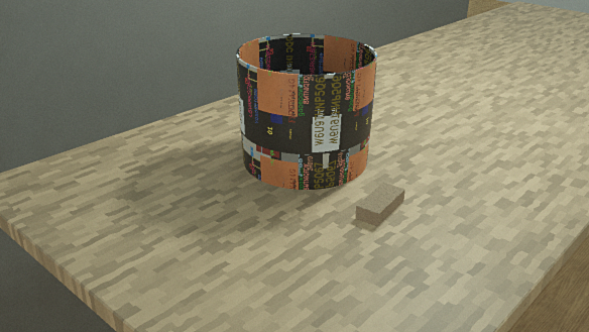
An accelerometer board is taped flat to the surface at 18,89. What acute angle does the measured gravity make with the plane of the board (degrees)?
0°
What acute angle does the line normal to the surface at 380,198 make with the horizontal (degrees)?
90°
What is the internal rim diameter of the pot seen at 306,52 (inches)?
8.2 inches
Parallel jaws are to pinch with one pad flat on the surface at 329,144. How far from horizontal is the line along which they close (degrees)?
2°
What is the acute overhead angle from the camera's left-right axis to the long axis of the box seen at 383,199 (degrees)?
55°
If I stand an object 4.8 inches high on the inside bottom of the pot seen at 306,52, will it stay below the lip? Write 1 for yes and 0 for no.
1
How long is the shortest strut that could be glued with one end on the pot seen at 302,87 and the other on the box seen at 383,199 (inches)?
2.3 inches
